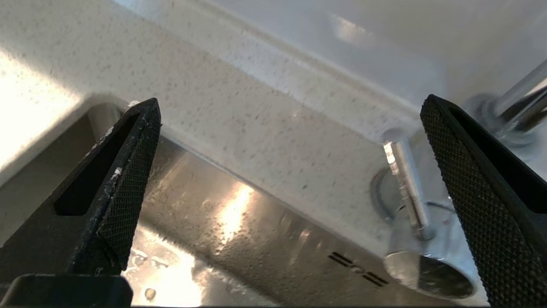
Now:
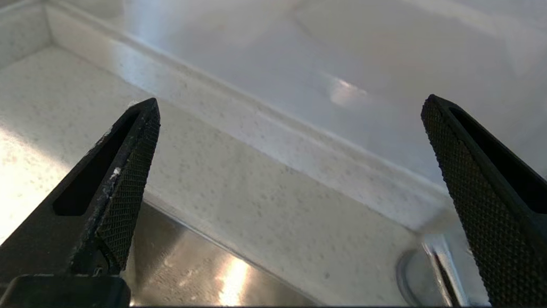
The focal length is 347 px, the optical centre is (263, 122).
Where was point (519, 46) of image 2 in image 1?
out of view
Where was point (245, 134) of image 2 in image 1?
[232, 55]
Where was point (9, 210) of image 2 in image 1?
[2, 119]
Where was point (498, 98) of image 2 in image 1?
[482, 17]
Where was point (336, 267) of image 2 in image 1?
[314, 180]
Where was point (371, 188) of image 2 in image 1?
[353, 110]
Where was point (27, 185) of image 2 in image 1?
[18, 97]
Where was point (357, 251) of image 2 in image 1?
[336, 167]
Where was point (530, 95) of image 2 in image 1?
[513, 14]
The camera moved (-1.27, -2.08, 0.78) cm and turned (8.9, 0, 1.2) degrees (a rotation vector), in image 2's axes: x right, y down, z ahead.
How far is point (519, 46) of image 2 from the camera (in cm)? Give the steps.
Same point in image 1: out of view, so can't triangulate
Depth ~ 21.9 cm
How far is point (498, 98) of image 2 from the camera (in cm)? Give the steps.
Same point in image 1: (482, 17)
Lens distortion: small
With the camera's turn undone = (482, 17) rotated by (-8.9, 0, -1.2) degrees = (473, 69)
Disparity in y = 69 - 98 = -29 px
Pixels from centre = 69 - 122 = -53 px
Depth = (focal length * move down - pixels from centre * move ahead) / disparity = (347 * (-2.08) - (-53) * 0.78) / (-29) = (-721.76 - (-41.34)) / (-29) = -680.42 / (-29) = 23.5 cm
